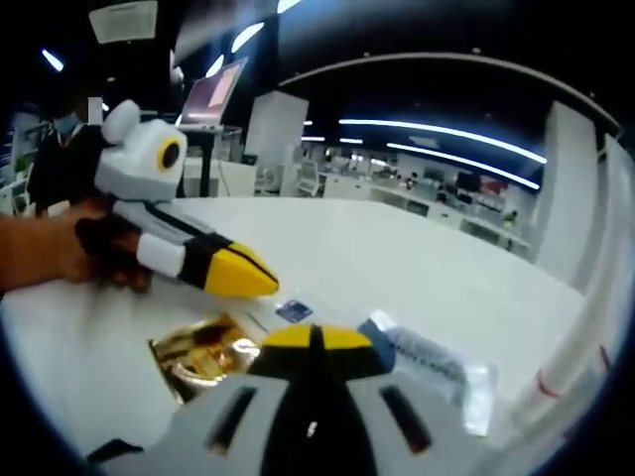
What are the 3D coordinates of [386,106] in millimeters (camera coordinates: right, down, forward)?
(1538, -2826, 3772)

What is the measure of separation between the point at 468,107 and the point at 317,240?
4006 mm

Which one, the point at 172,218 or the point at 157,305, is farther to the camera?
the point at 172,218

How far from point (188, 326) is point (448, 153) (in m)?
5.77

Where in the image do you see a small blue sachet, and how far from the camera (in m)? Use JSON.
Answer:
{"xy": [295, 310], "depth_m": 0.155}

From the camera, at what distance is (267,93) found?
13.327 ft

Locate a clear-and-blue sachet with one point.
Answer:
(432, 359)

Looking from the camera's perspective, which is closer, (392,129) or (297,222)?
(297,222)

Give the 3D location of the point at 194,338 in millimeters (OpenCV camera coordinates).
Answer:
(-75, 64, 101)

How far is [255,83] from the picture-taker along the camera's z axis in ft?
12.37

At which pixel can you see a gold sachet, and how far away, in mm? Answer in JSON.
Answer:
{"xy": [203, 352], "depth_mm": 94}

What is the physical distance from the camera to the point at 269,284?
0.449 ft

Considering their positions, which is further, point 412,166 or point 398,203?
point 412,166

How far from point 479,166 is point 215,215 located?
5723mm

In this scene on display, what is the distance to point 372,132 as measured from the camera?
495.6 cm

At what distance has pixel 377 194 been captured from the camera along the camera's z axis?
8.753ft

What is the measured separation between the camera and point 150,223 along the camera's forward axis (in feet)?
0.35

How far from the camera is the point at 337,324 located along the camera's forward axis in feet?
0.48

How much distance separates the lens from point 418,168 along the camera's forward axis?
4.91 m

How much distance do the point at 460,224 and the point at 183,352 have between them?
7.538ft
